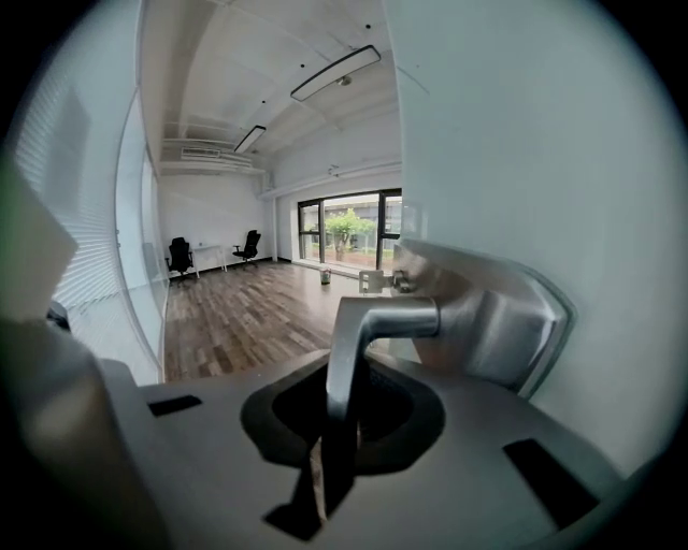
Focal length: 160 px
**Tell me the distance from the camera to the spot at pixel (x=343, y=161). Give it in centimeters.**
303

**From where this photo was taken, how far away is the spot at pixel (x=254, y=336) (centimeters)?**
160

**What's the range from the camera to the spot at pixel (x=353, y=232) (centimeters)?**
383

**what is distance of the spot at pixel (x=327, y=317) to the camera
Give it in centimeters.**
204

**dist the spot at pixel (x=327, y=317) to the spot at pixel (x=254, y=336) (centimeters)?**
91

